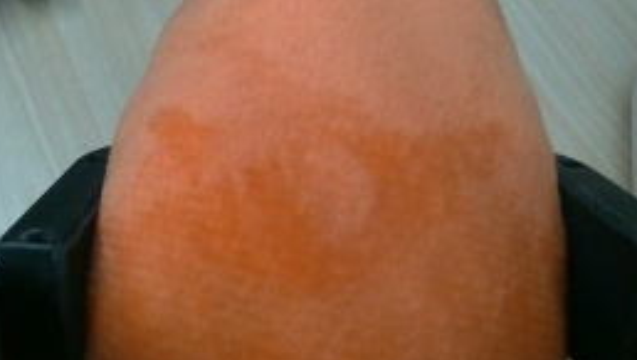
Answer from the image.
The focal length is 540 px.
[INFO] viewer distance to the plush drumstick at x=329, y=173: 6 cm
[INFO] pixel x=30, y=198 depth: 22 cm
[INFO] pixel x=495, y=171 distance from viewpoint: 7 cm
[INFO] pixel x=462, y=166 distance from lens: 7 cm
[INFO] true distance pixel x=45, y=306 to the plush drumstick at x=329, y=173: 4 cm
